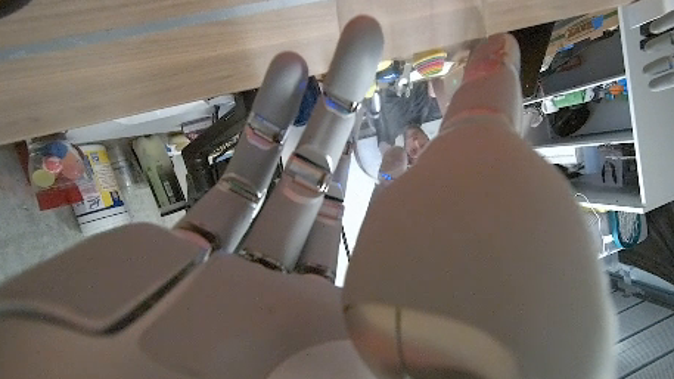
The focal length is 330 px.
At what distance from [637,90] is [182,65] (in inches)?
75.70

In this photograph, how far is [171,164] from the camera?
1046 mm

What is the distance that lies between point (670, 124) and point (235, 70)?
2.062 meters

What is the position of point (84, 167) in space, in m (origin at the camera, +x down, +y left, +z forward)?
(-0.042, 0.533, 0.774)

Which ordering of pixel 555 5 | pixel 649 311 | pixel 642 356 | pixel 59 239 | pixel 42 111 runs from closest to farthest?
pixel 42 111
pixel 555 5
pixel 59 239
pixel 642 356
pixel 649 311

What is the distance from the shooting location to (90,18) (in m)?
0.260

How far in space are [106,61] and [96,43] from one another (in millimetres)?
40

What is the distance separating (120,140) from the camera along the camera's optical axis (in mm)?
1056

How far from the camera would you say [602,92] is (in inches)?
65.03

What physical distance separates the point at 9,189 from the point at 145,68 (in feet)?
2.103

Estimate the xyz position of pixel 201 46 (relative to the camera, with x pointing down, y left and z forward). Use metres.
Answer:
(-0.131, 0.132, 0.349)

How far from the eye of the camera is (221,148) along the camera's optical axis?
27.33 inches

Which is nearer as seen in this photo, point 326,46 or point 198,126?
point 326,46

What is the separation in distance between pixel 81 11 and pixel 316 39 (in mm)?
221

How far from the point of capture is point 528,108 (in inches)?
84.57

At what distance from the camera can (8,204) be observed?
76.3 centimetres

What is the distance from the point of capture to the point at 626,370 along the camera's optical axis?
154.8cm

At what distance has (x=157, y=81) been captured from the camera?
414 mm

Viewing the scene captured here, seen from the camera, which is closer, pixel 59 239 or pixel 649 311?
pixel 59 239

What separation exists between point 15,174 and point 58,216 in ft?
0.414

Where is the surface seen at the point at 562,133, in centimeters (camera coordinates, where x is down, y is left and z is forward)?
(-34.5, -150.3, 201.7)

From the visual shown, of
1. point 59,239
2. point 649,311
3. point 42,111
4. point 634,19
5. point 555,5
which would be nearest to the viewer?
point 42,111

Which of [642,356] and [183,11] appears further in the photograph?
[642,356]
